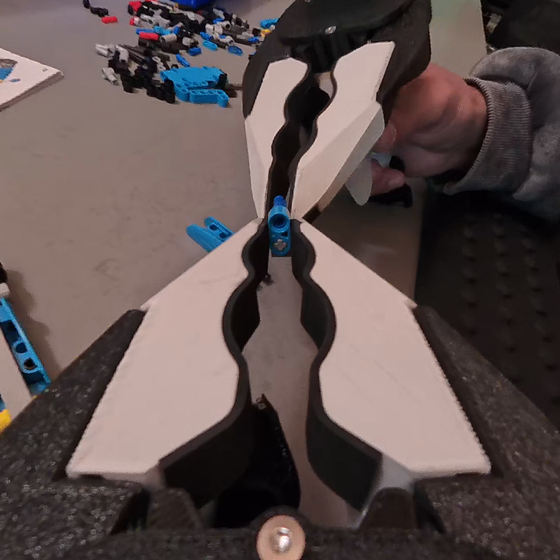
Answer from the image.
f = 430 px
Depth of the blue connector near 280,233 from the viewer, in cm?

Approximately 13.9 cm.

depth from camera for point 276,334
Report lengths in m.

Approximately 0.226 m.

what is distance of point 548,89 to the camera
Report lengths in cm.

Approximately 27.9 cm.

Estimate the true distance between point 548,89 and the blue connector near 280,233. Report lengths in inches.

Approximately 10.0 in.

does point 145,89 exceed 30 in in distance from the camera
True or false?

False.

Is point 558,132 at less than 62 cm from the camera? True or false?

True.

